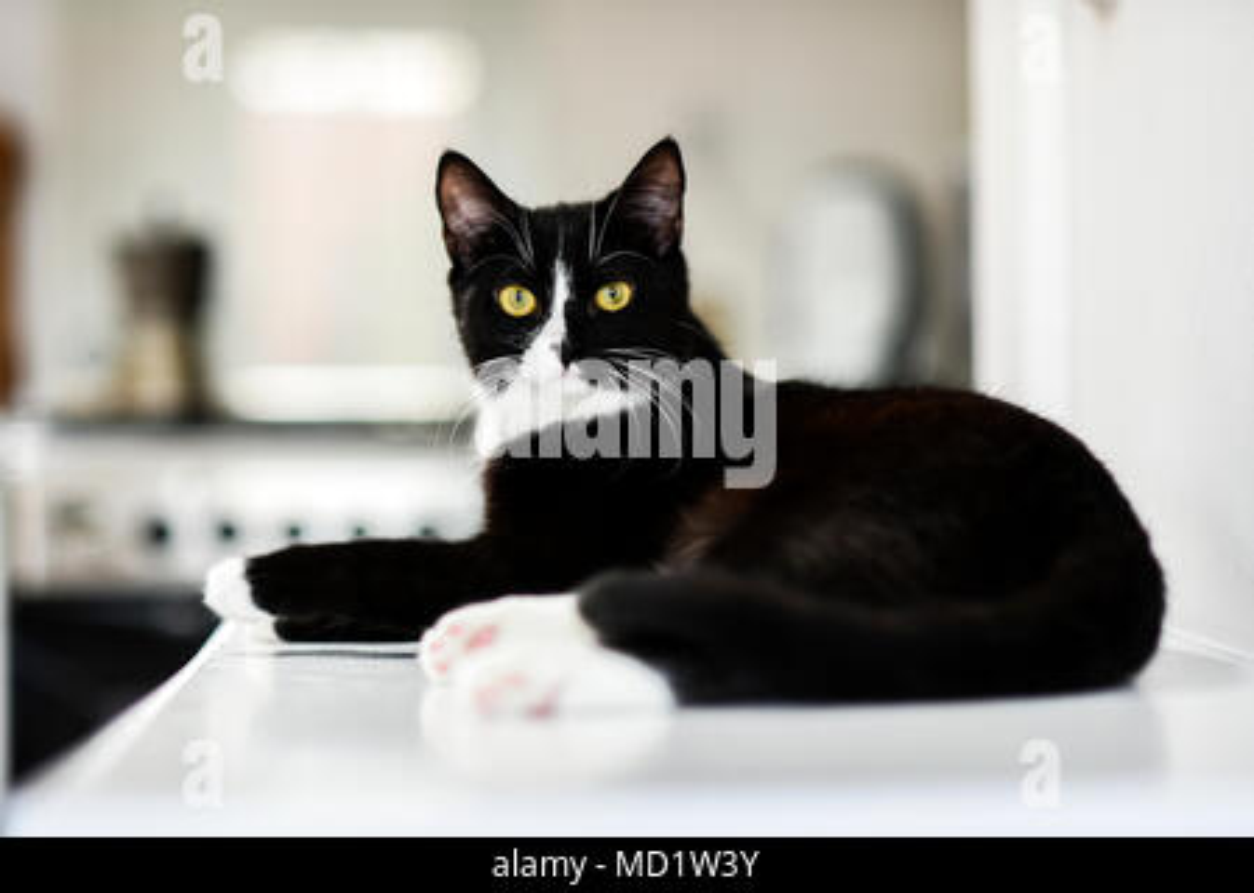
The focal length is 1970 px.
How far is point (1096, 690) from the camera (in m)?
0.830
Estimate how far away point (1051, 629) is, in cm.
80.5
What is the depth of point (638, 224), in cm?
97.8
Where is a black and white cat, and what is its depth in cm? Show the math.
Location: (702, 551)
Endpoints: (216, 567), (1163, 593)
Span in the image = sqrt((1163 - 216)^2 + (593 - 567)^2) = 947 px
Physical span: about 41.0 cm
Depth = focal length * physical span / span in the image = 1970 * 41.0 / 947 = 85.3 cm
